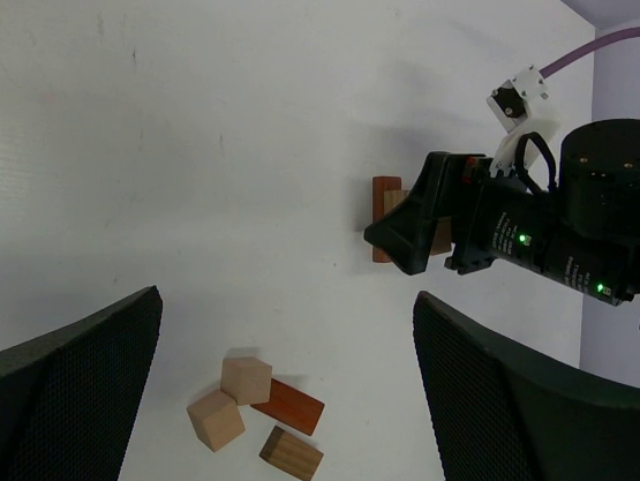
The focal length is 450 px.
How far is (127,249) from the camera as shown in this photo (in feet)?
1.05

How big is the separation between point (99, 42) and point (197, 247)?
160 millimetres

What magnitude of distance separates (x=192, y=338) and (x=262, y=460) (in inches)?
5.42

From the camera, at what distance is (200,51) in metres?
0.35

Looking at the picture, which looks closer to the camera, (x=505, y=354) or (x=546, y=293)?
(x=505, y=354)

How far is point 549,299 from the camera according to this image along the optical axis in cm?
74.0

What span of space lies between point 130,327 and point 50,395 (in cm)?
3.9

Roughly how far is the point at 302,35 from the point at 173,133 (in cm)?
16.0

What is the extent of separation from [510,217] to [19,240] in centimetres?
34.1

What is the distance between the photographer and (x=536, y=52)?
0.68 meters

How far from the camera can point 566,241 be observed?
12.33 inches

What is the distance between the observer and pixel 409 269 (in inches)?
14.74

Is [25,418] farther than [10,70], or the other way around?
[10,70]

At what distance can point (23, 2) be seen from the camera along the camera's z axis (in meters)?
0.27

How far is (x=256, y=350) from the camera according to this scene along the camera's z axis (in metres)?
0.39

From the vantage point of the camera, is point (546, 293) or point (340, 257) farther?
point (546, 293)

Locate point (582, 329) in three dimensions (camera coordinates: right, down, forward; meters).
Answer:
(0.493, 0.167, 0.860)

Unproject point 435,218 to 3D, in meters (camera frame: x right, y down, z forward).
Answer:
(0.089, -0.017, 0.353)

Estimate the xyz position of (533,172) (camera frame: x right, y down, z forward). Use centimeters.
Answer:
(32.1, -10.2, 68.9)

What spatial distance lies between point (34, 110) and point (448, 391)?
29.6 centimetres

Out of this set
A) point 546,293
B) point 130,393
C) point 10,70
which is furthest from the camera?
point 546,293

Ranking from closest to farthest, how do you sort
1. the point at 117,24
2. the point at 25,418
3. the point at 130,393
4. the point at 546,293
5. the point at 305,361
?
the point at 25,418 → the point at 130,393 → the point at 117,24 → the point at 305,361 → the point at 546,293

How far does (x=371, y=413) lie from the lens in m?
0.49
